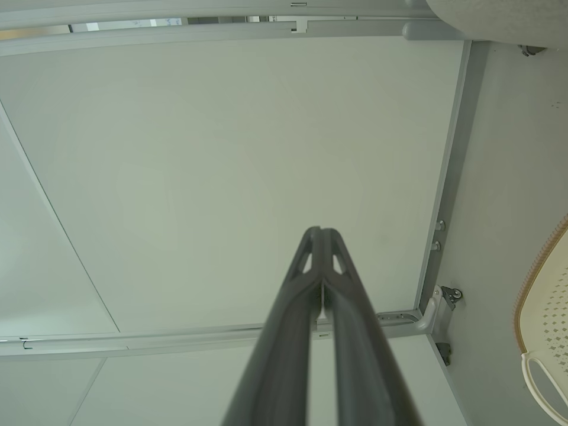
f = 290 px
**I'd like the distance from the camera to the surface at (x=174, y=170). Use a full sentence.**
In this image, the depth of the surface at (x=174, y=170) is roughly 835 millimetres.

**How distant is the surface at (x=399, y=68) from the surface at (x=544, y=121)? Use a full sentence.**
The vector from the surface at (x=544, y=121) to the surface at (x=399, y=68) has a length of 341 millimetres.

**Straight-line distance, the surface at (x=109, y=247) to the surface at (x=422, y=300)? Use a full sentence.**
distance from the surface at (x=109, y=247) to the surface at (x=422, y=300) is roughly 1120 millimetres

